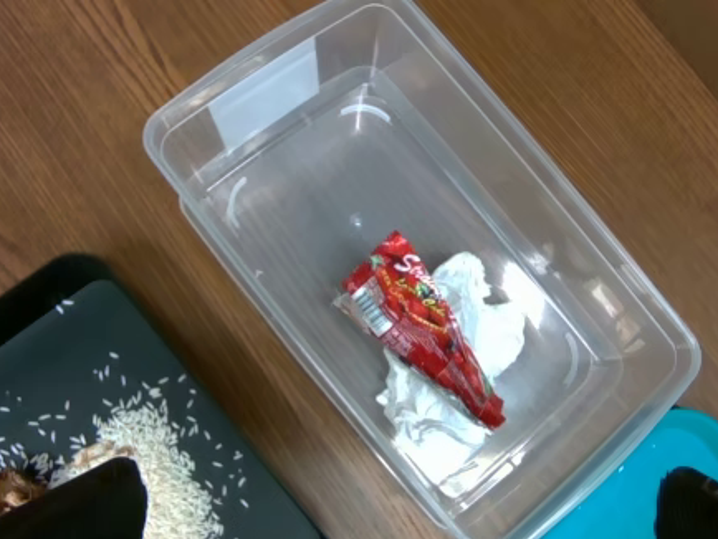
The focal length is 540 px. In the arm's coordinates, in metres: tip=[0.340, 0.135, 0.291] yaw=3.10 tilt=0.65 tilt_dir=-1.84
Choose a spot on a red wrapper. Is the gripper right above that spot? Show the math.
Red wrapper: pixel (396, 305)
Where the gripper would land: (330, 417)
Gap right in the image ≈ 0.036 m
Gap up in the image ≈ 0.073 m
Image right, in the arm's axes = (cos(yaw), sin(yaw)) = (cos(3.10), sin(3.10)) = (-0.999, 0.042)
Image up, in the arm's axes = (-sin(yaw), cos(yaw)) = (-0.042, -0.999)
Move = gap right × image right + gap up × image up = 0.036 × (-0.999, 0.042) + 0.073 × (-0.042, -0.999) = (-0.039, -0.071) m
Goal = tip + move = (0.340, 0.135) + (-0.039, -0.071) = (0.301, 0.064) m
Length of the move = √((-0.039)² + (-0.071)²) = 0.081 m
Lined up (within 0.02 m)? 0.081 ≥ 0.02, so no
